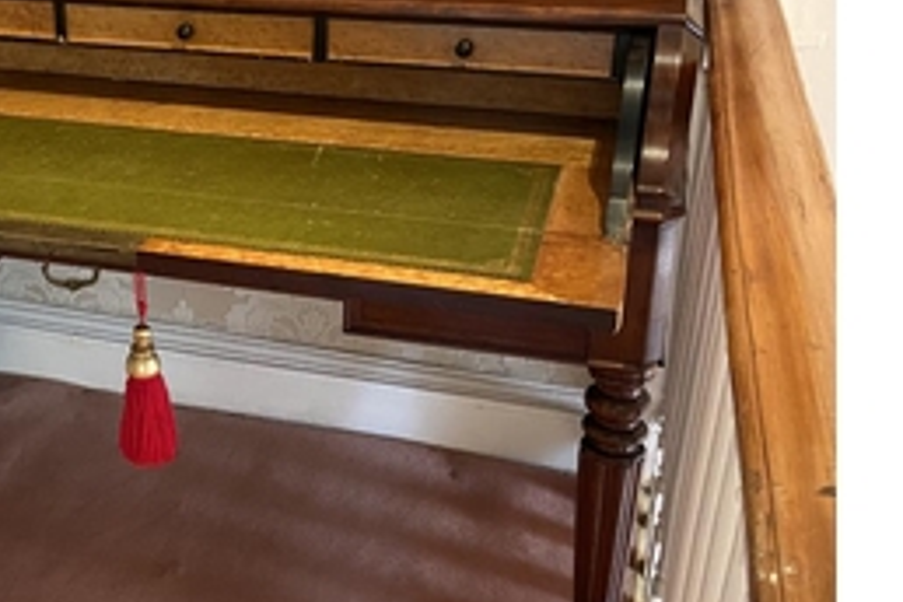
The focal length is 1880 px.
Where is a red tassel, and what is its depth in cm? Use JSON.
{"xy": [145, 397], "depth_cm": 219.5}
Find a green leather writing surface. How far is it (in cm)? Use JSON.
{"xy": [162, 187], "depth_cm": 208.9}
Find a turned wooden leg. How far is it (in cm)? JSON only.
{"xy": [603, 519], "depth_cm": 216.2}
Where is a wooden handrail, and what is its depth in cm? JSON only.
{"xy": [778, 337], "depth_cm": 132.1}
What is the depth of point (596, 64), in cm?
215.8
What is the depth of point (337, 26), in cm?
222.9
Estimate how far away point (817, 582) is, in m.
1.136
